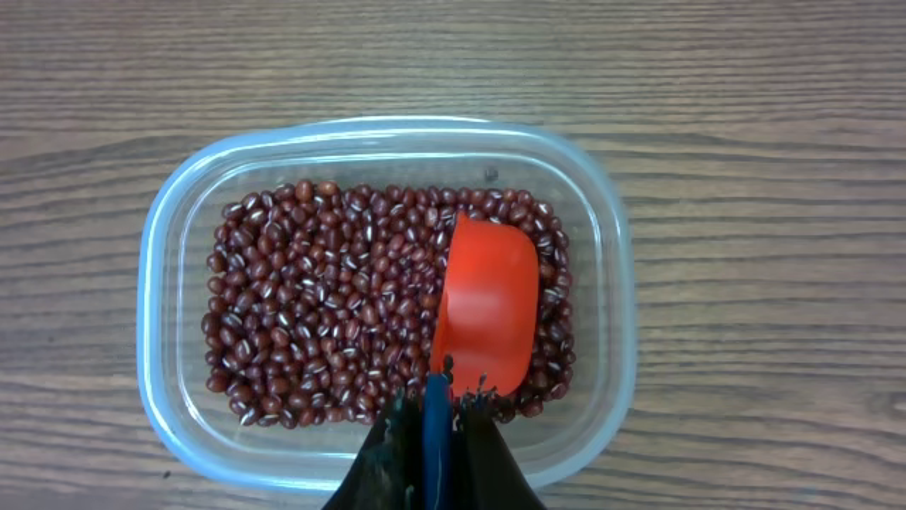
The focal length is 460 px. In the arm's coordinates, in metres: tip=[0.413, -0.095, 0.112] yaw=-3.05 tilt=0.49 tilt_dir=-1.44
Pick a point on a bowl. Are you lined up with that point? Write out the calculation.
Bowl: at (414, 150)
Going straight down, the gripper lands at: (455, 344)
Offset right in the image ~ -0.012 m
Offset up in the image ~ 0.072 m
Image right, in the arm's axes = (cos(yaw), sin(yaw)) = (cos(-3.05), sin(-3.05)) = (-0.996, -0.091)
Image up, in the arm's axes = (-sin(yaw), cos(yaw)) = (0.091, -0.996)
Move = offset right * image right + offset up * image up = -0.012 * (-0.996, -0.091) + 0.072 * (0.091, -0.996) = (0.019, -0.071) m
Target = tip + move = (0.413, -0.095) + (0.019, -0.071) = (0.432, -0.166) m
Distance to move = sqrt(0.019**2 + (-0.071)**2) = 0.073 m
Lined up (within 0.02 m)? 0.073 >= 0.02, so no
